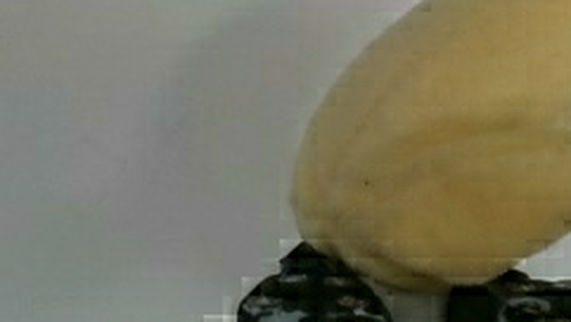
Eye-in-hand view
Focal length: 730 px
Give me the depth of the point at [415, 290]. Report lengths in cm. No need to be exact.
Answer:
It's 14 centimetres away.
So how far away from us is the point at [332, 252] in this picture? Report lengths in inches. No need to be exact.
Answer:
Roughly 6 inches.
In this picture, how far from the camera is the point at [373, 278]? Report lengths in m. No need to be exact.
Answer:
That's 0.14 metres.
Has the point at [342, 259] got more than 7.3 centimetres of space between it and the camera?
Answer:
Yes
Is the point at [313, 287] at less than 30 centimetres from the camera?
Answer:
Yes
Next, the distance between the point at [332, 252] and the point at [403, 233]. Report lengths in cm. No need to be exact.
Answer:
Somewhere around 2 centimetres.
